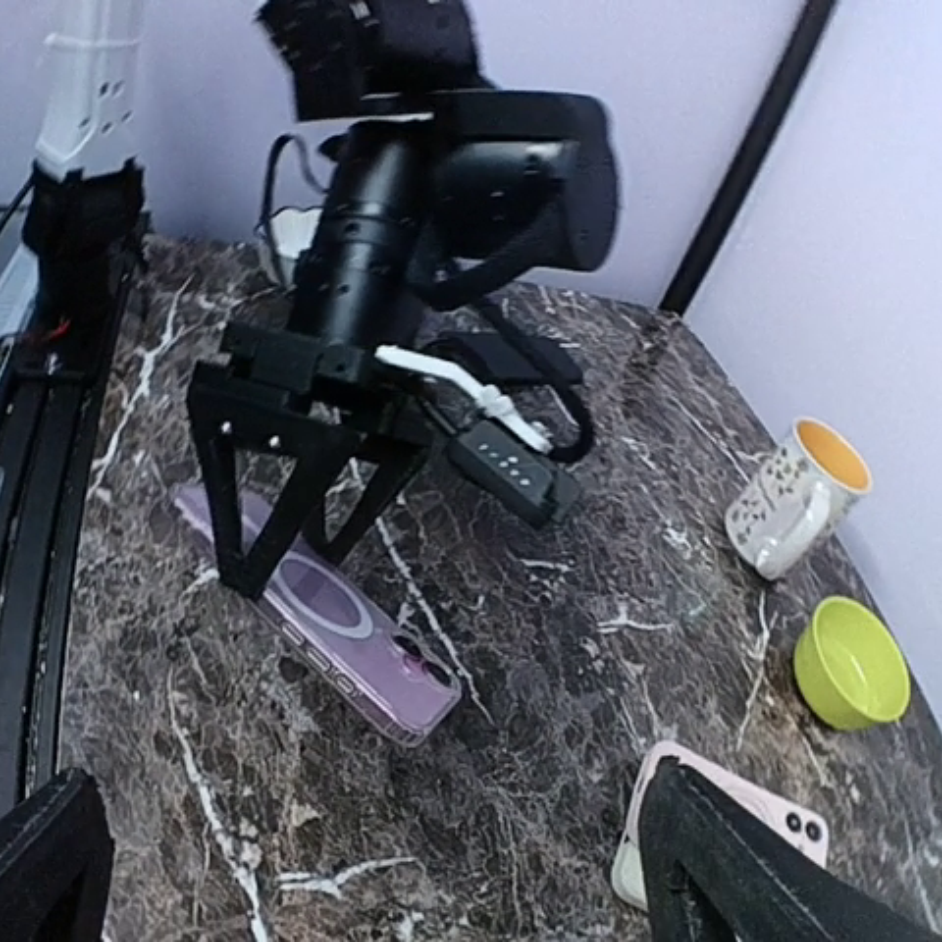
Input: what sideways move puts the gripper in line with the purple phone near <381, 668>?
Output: right: 2 millimetres
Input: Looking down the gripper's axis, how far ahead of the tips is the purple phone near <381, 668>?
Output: ~139 millimetres
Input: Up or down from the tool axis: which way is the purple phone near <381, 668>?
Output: down
